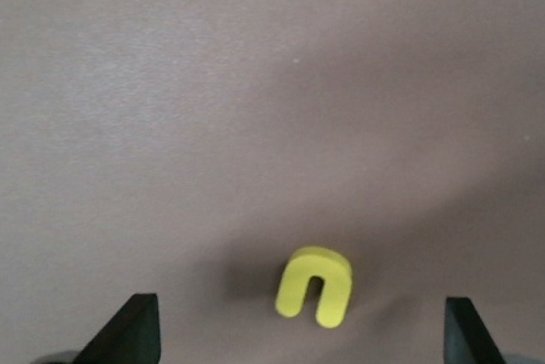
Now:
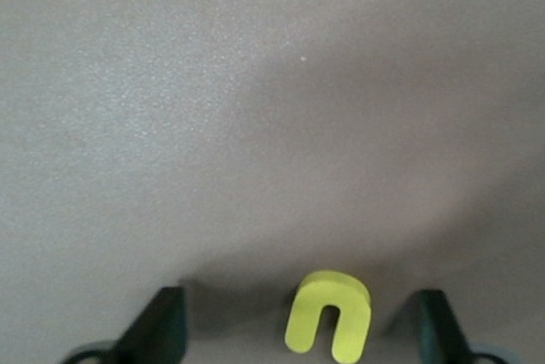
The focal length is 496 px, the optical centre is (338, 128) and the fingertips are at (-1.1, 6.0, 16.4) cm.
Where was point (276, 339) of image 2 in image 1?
[268, 304]
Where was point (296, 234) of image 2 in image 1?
[288, 214]
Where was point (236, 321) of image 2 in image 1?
[233, 288]
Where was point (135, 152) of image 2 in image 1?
[146, 140]
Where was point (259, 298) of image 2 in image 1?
[254, 269]
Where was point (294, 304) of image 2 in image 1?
[284, 274]
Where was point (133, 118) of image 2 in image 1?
[145, 109]
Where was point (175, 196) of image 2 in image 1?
[180, 178]
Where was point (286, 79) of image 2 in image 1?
[280, 78]
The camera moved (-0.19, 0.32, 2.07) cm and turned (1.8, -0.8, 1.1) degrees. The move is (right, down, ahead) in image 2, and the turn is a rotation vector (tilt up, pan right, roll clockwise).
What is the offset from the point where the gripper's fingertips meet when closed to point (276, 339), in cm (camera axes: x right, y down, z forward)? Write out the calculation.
Same point in image 1: (268, 304)
Lens distortion: small
With the camera's turn undone = (268, 304) rotated by (-1.8, 0.8, -1.1) degrees = (278, 323)
Parallax in y = 323 − 339 = -16 px
Pixels from centre = 323 − 128 = 195 px
Depth = (focal length × move down − pixels from centre × move ahead) ÷ parallax = (496 × 0.32 − 195 × 2.07) ÷ (-16) = (158.72 − 403.65) ÷ (-16) = -244.93 ÷ (-16) = 15.3 cm
Right of the camera = (x − centre x) × depth ÷ focal length = (276 − 338) × 15.3 ÷ 496 = -1.9 cm
Down from the camera = (y − centre y) × depth ÷ focal length = (339 − 128) × 15.3 ÷ 496 = 6.5 cm
From the fingertips = (right, down, depth) − fingertips = (-1.9, 6.5, 15.3) − (-1.1, 6.0, 16.4) = (-0.8, 0.5, -1.1) cm
Between the fingers? yes
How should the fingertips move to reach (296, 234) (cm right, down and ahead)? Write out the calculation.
Same point in image 1: (288, 214)
Lens distortion: small
With the camera's turn undone = (288, 214) rotated by (-1.8, 0.8, -1.1) degrees = (297, 231)
Parallax in y = 231 − 234 = -3 px, too small to triangulate
Depth ≈ 15.1 cm
Right of the camera = (x − centre x) × depth ÷ focal length = (296 − 338) × 15.1 ÷ 496 = -1.3 cm
Down from the camera = (y − centre y) × depth ÷ focal length = (234 − 128) × 15.1 ÷ 496 = 3.2 cm
From the fingertips = (right, down, depth) − fingertips = (-1.3, 3.2, 15.1) − (-1.1, 6.0, 16.4) = (-0.2, -2.8, -1.3) cm
Between the fingers? no
